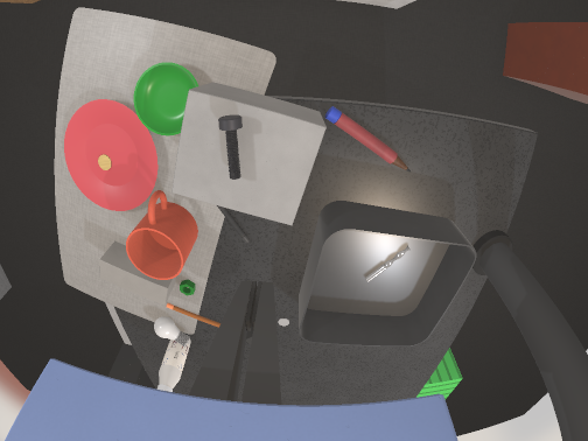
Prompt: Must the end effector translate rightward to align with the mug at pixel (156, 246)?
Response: no

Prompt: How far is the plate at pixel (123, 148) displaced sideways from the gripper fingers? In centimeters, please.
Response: 24.0 cm left

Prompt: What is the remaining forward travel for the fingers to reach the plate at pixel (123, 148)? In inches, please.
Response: approx. 10.9 in

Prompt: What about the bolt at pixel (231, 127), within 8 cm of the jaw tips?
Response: no

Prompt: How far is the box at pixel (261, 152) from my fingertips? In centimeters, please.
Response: approx. 18.9 cm

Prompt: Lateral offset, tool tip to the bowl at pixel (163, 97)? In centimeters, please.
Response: 16.1 cm left

